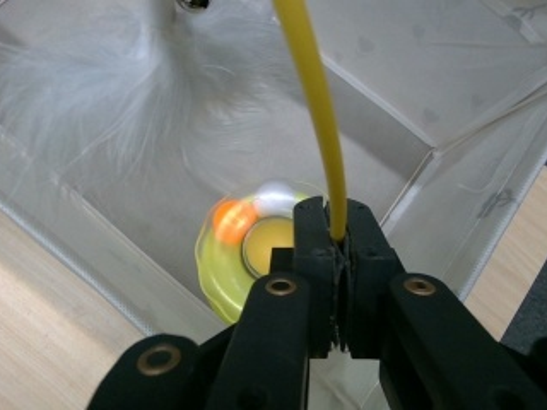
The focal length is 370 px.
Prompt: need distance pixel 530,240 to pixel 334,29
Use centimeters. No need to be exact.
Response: about 29 cm

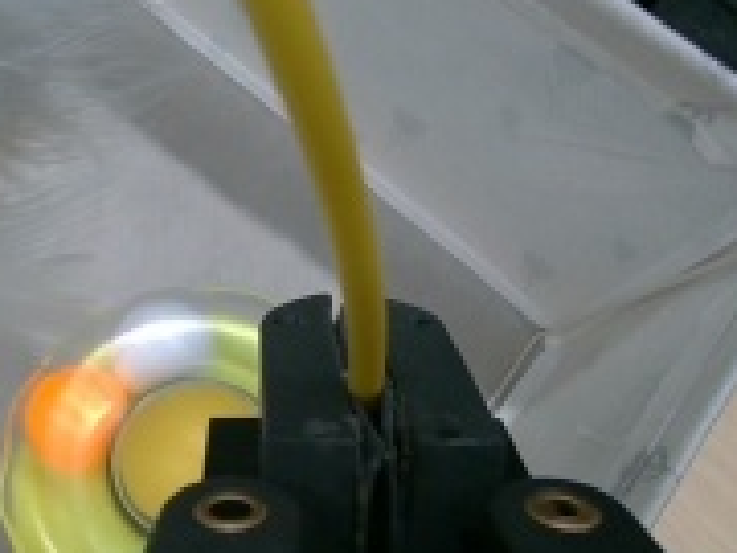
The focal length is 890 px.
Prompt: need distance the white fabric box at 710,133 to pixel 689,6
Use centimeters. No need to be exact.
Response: about 119 cm

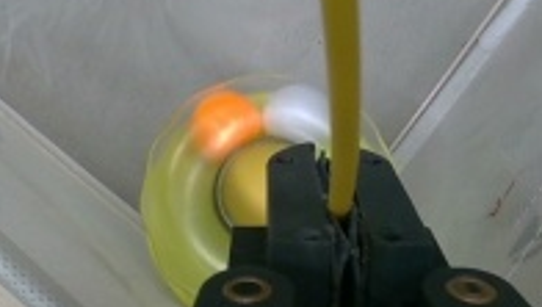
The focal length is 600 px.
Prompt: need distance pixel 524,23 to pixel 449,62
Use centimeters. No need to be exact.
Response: about 4 cm

